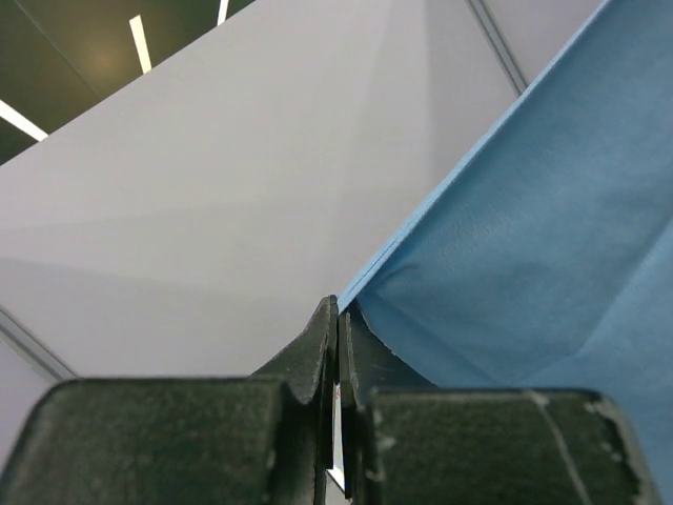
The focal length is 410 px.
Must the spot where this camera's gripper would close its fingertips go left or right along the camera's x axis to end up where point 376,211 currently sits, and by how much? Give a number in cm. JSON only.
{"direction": "right", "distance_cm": 8.0}

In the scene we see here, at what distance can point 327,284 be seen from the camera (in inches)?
36.23

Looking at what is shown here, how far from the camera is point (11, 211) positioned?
69.8 centimetres

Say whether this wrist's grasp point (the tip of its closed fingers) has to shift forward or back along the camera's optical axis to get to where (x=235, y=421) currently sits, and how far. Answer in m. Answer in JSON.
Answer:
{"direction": "back", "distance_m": 0.118}

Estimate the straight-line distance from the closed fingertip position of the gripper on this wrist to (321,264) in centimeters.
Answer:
76.3

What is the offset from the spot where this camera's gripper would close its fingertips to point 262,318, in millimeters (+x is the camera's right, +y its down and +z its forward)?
(-168, 117, 725)

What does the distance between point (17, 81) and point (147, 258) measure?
1.48m

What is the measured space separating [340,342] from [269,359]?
82.6 cm

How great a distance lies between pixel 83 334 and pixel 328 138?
61.4cm

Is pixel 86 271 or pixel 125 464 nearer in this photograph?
pixel 125 464

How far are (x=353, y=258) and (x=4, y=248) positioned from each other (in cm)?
65.1

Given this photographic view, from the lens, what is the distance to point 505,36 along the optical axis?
3.314 ft

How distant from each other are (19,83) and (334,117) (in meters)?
1.57

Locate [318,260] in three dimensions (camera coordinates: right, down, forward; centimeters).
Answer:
(-5.4, 1.3, 90.8)

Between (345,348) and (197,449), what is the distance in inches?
2.64

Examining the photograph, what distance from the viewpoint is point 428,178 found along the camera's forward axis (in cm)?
98.8

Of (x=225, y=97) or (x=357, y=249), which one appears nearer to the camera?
(x=225, y=97)

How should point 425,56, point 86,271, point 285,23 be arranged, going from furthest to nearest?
point 425,56 → point 285,23 → point 86,271

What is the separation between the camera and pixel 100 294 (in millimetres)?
757

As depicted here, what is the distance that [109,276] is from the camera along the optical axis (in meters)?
0.76

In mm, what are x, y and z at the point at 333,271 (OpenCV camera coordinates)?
(-19, 39, 923)

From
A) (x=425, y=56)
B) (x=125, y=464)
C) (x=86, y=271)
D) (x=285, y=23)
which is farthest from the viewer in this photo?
(x=425, y=56)

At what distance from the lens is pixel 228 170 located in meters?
0.82

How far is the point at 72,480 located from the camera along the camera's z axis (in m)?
0.03

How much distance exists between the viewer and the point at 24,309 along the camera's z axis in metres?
0.72

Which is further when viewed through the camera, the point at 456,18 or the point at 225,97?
the point at 456,18

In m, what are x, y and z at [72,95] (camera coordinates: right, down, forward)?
(-1.153, -0.678, 1.737)
